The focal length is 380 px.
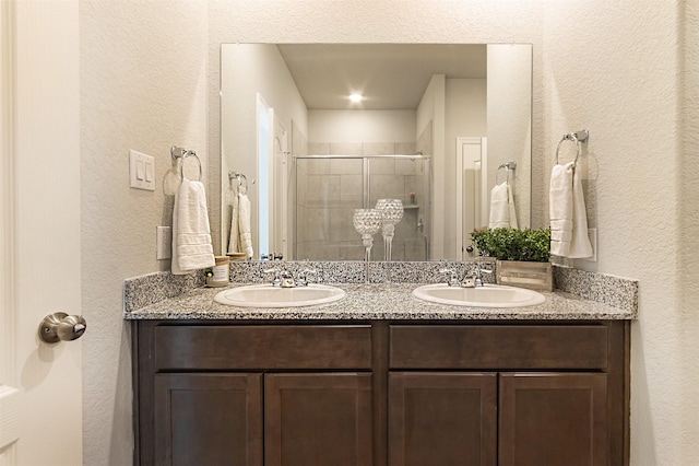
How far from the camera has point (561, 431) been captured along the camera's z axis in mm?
1264

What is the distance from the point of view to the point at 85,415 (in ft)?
3.48

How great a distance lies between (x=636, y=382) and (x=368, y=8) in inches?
74.9

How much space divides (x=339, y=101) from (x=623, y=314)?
148 cm

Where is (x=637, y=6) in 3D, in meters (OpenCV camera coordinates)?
(0.93, -0.73, 1.23)

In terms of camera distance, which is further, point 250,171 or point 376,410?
point 250,171

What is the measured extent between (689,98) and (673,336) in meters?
0.68

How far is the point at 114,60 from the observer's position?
46.9 inches

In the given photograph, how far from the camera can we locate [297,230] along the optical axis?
6.22ft

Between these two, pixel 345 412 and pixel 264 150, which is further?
pixel 264 150

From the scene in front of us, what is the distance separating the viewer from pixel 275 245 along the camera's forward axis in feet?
6.22

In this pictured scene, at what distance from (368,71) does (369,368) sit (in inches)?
55.1

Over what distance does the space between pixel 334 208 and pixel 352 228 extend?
13cm

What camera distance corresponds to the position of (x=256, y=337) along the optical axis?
1.28 m

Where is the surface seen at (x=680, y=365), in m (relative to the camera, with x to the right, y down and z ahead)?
(0.95, 0.38, 1.10)

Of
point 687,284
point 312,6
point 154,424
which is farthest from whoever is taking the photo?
point 312,6

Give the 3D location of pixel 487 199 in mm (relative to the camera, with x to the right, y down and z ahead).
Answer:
(681, -164, 1883)

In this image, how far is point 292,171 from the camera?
75.0 inches

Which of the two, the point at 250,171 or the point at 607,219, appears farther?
the point at 250,171

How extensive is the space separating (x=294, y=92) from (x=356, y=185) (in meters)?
0.57

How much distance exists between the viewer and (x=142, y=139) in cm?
135

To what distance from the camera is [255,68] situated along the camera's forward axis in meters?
1.86

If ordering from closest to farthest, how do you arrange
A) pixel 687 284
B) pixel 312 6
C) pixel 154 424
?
pixel 687 284 → pixel 154 424 → pixel 312 6
